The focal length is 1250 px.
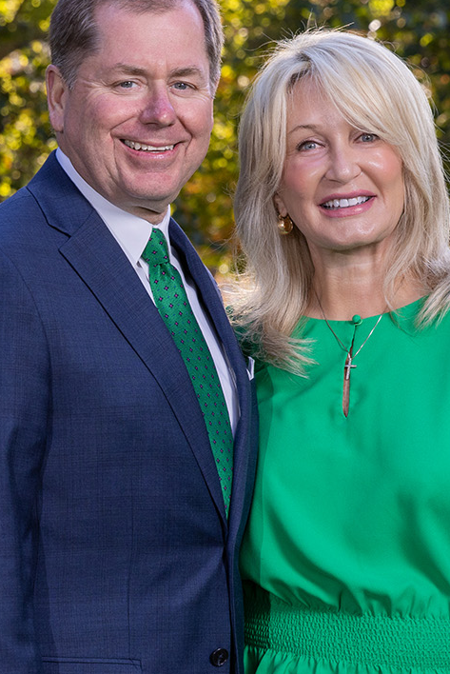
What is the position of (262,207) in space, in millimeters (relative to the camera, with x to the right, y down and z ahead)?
(88, -308, 2964)

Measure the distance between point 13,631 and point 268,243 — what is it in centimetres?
123

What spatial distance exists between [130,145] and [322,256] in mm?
559

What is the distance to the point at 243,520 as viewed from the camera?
2513 millimetres

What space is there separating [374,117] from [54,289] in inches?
33.7

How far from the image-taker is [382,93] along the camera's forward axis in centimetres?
270

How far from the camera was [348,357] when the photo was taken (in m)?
2.68

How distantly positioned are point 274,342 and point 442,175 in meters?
0.54

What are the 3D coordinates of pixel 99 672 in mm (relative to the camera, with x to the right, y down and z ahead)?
(-220, 588, 2204)

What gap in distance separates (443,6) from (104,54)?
7768mm

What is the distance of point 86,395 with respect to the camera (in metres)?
2.23

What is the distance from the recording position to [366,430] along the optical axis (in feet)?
8.35

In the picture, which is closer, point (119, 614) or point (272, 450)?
point (119, 614)

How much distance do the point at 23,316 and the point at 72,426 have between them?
212 millimetres

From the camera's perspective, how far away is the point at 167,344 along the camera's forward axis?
237 centimetres

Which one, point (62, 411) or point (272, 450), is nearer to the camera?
point (62, 411)

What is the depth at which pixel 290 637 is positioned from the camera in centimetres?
254

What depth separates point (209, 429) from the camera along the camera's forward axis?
2.46m

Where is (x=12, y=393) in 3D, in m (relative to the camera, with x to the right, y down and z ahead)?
(-0.36, 0.10, 2.12)

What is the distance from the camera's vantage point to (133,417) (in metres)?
2.26
